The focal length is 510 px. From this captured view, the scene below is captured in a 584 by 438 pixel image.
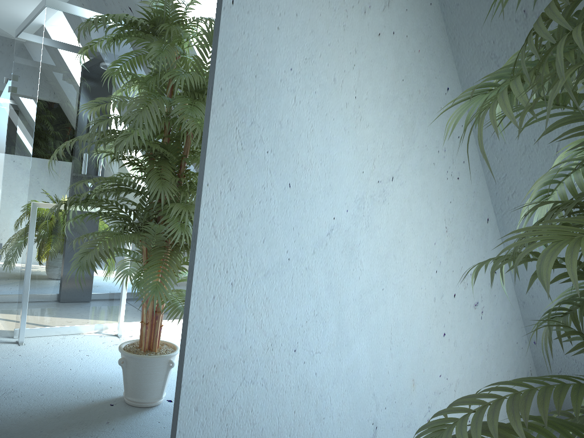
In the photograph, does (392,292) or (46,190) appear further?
(392,292)

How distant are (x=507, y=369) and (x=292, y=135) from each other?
1.68 m

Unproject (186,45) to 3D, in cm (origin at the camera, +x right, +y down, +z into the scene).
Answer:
(-27, -44, 130)

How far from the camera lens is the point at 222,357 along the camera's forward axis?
143cm

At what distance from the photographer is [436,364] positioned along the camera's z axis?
6.77 feet

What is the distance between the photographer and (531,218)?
210 centimetres

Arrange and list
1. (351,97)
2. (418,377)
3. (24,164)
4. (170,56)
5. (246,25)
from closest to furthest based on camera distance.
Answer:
(24,164), (170,56), (246,25), (351,97), (418,377)

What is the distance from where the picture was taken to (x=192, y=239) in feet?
4.45

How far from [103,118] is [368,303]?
107 centimetres

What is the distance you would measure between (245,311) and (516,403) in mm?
900

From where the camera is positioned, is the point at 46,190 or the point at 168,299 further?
the point at 168,299

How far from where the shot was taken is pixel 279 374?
1.56 meters

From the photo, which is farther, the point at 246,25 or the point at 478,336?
the point at 478,336

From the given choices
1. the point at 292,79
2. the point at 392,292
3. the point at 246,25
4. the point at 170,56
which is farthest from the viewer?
the point at 392,292

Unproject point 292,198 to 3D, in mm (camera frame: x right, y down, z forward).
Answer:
(1, -63, 1531)

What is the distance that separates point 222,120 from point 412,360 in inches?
47.6

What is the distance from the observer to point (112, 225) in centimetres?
122

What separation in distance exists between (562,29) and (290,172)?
828mm

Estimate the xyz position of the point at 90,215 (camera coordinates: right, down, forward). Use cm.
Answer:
(-47, -1, 119)

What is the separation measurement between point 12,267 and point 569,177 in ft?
3.98

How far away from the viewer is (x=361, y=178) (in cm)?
170

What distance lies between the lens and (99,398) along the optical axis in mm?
1242

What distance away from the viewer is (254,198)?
145cm
